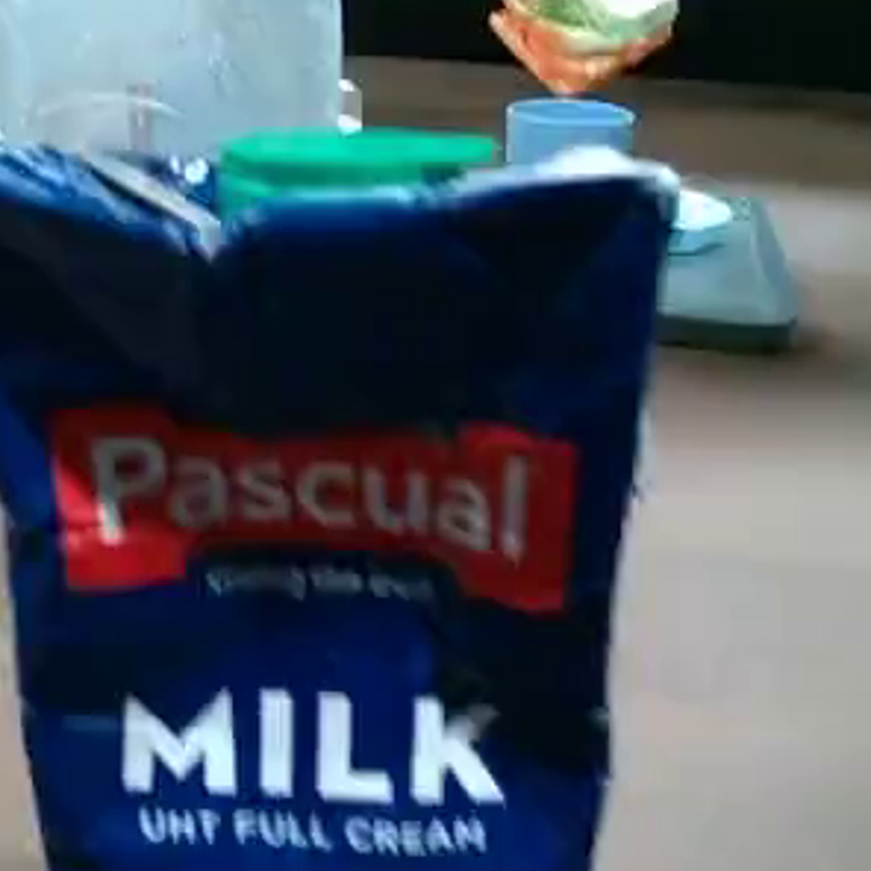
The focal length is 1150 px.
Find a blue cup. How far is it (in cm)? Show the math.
Pixel: (542, 125)
Edges: (507, 130), (634, 130)
Size in the image = 634 − 507 = 127 px
Physical size ≈ 7.5 cm
Distance from the camera = focal length × physical size / size in the image = 1150 × 7.5 / 127 = 67.9 cm
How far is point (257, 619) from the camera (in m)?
0.119
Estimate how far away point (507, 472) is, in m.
0.108
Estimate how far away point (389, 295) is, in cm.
9.9
